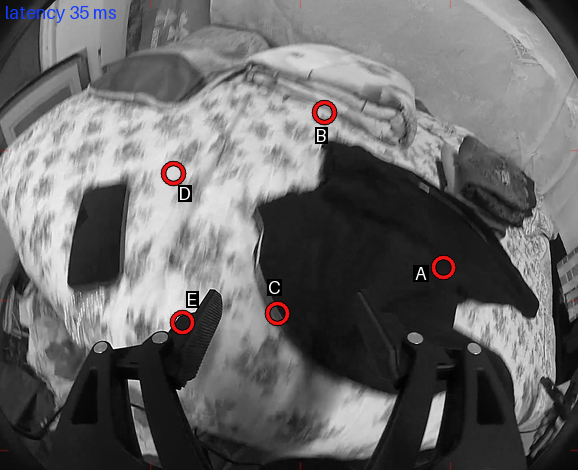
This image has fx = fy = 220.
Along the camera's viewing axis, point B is 17 inches out.
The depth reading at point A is 11 inches.
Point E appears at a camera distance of 3 inches.
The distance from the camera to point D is 10 inches.
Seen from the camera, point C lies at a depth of 8 inches.
